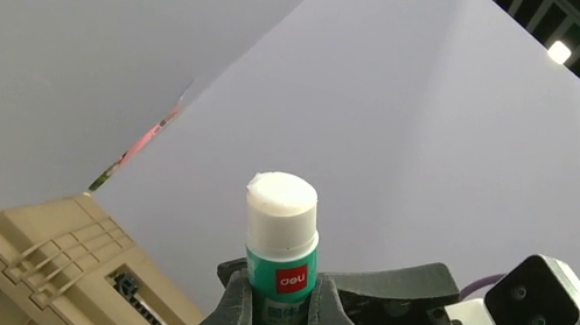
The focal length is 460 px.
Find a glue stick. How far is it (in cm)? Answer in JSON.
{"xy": [282, 200], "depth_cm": 11.0}
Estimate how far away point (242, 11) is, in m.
0.80
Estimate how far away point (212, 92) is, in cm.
87.9
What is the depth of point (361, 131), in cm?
82.0
